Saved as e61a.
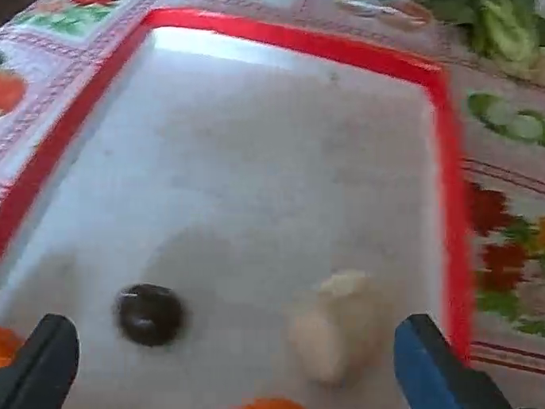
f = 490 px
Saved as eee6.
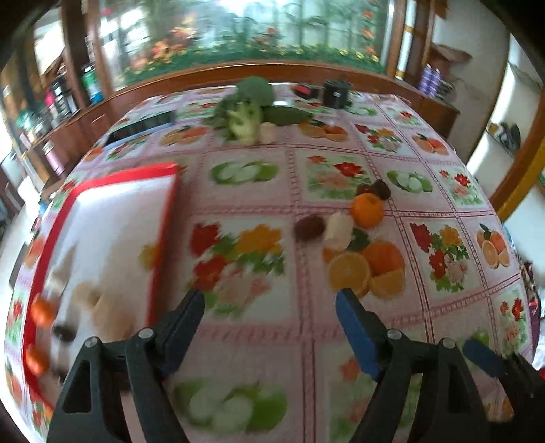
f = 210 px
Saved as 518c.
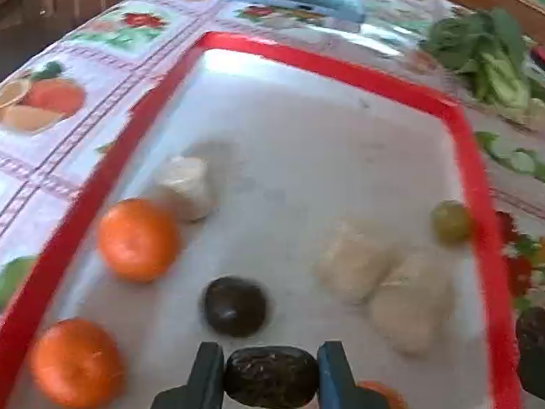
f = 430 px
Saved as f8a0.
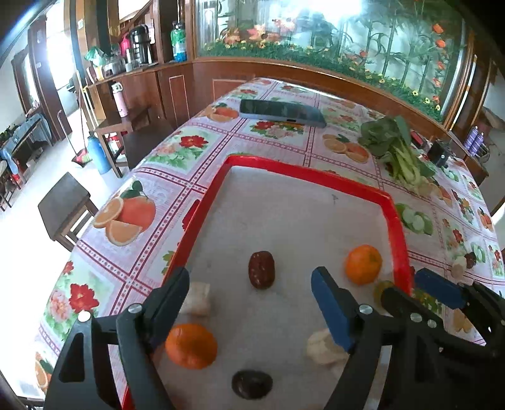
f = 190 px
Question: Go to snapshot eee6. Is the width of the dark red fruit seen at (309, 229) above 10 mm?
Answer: yes

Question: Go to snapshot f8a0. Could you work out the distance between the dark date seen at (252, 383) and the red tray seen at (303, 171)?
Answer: 199 mm

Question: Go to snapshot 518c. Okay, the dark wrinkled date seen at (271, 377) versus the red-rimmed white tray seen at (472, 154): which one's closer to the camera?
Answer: the dark wrinkled date

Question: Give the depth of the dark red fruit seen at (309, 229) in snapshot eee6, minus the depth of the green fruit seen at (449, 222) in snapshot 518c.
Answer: -44 mm

